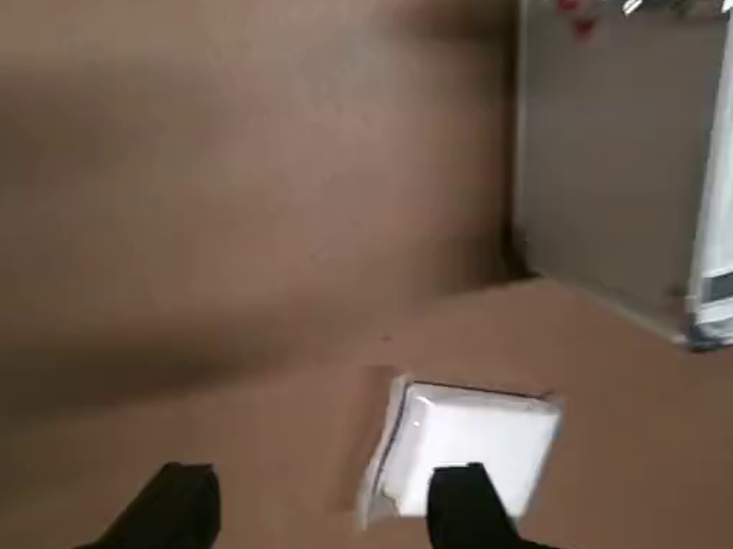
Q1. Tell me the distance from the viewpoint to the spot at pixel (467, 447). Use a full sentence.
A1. From the lens, the spot at pixel (467, 447) is about 32.2 centimeters away.

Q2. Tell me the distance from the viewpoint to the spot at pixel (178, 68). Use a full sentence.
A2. From the lens, the spot at pixel (178, 68) is about 23.1 centimeters away.

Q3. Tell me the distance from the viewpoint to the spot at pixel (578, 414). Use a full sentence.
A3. From the lens, the spot at pixel (578, 414) is about 36.7 centimeters away.

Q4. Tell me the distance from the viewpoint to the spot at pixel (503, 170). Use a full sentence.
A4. From the lens, the spot at pixel (503, 170) is about 29.4 centimeters away.

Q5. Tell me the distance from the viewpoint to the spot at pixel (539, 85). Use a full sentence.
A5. From the lens, the spot at pixel (539, 85) is about 25.4 centimeters away.

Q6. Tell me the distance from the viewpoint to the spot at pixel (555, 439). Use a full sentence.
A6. From the lens, the spot at pixel (555, 439) is about 36.6 centimeters away.

